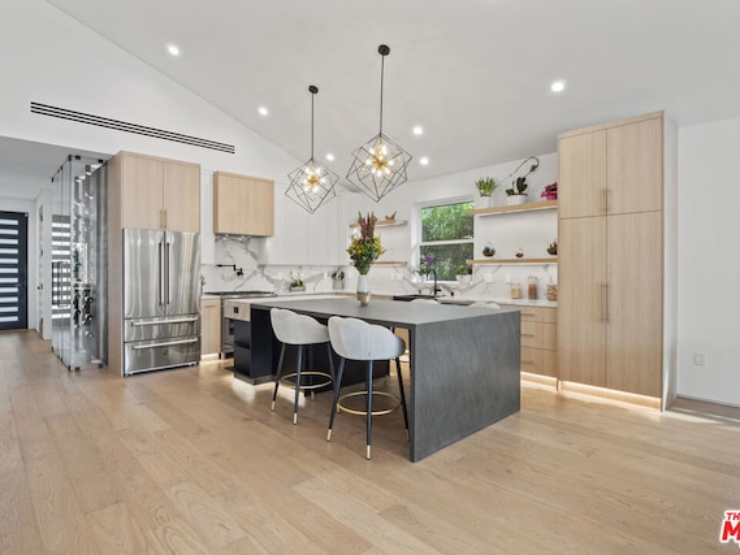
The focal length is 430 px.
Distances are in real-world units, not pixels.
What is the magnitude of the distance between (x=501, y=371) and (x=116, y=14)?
5289 millimetres

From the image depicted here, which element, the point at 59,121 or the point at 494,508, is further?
the point at 59,121

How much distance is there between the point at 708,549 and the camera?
1.82 m

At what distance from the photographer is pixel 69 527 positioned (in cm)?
194

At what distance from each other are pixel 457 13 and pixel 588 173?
1920mm

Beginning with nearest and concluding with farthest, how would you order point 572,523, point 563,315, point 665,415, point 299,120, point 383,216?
point 572,523 < point 665,415 < point 563,315 < point 299,120 < point 383,216

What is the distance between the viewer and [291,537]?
188cm

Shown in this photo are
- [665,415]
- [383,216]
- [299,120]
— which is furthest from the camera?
[383,216]

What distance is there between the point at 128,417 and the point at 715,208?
17.6ft

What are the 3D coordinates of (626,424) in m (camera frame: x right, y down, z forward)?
(2.00, 1.15, 3.37)

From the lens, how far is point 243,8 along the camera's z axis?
4.09 meters

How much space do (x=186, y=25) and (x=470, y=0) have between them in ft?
9.83

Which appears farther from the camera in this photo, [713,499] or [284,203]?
[284,203]

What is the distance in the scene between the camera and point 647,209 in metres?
3.79

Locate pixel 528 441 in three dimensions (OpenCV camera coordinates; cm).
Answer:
(111, 114, 300)

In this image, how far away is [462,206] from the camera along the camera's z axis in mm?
6018

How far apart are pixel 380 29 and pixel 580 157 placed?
2259 millimetres

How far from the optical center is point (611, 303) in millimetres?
4007

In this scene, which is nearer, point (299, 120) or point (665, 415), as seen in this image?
point (665, 415)

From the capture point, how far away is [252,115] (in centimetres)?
593

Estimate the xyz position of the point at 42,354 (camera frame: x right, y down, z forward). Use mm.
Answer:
(-4621, 1083, 6012)

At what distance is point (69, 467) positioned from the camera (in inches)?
99.5

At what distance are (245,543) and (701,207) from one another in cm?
456
